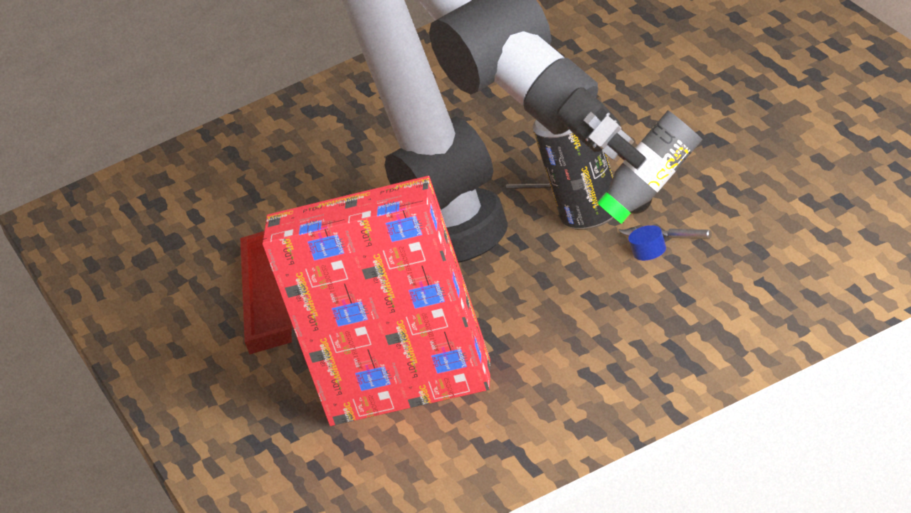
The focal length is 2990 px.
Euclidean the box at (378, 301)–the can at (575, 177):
32 centimeters.
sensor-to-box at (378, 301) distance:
289 centimeters.
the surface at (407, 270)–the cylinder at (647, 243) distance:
30 centimeters.
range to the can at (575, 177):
311 centimeters.
